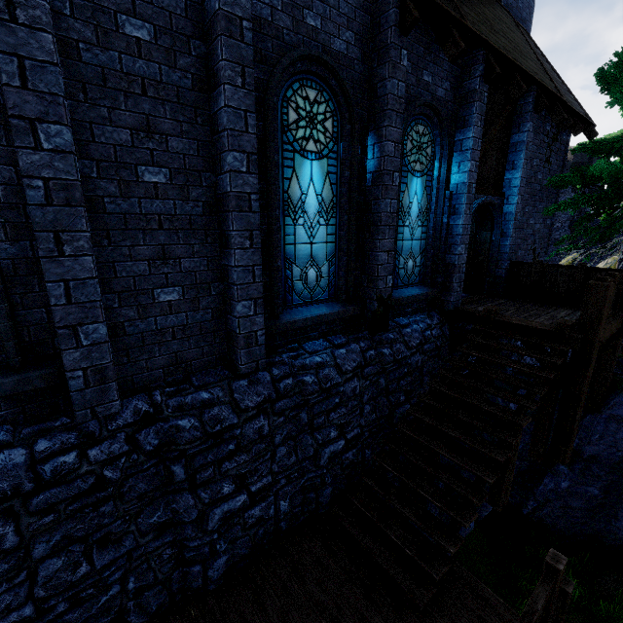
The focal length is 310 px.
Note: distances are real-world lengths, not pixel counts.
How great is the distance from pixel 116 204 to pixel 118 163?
1.54 feet

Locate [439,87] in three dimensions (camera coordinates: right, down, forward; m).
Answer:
(2.77, -4.86, 6.74)

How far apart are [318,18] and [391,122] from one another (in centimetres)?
187

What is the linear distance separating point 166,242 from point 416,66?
19.7 ft

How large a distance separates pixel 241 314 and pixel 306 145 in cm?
300

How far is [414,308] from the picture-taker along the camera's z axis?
788 centimetres

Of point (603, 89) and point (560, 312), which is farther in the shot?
point (603, 89)

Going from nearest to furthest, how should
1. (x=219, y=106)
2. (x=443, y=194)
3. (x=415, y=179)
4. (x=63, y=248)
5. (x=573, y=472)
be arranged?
(x=63, y=248)
(x=219, y=106)
(x=415, y=179)
(x=443, y=194)
(x=573, y=472)

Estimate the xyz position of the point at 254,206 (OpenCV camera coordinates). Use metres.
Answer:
(-0.78, -1.43, 4.26)

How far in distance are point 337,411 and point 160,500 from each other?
3.07 meters

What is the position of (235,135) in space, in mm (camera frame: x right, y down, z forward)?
(-959, -2206, 3910)

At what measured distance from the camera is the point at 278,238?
16.7ft

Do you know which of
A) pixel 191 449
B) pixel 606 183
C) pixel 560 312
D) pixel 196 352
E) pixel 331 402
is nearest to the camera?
pixel 191 449

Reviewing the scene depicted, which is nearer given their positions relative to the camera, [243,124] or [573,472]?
[243,124]

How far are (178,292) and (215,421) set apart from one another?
188 centimetres

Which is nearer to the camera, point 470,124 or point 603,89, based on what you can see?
point 470,124

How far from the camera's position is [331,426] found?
5.75 metres

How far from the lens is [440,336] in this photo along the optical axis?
802 cm

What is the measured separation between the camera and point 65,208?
307 cm

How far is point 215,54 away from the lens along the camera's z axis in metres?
3.73

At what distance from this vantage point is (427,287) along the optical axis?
7965mm

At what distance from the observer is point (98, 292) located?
133 inches

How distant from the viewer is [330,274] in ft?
19.8
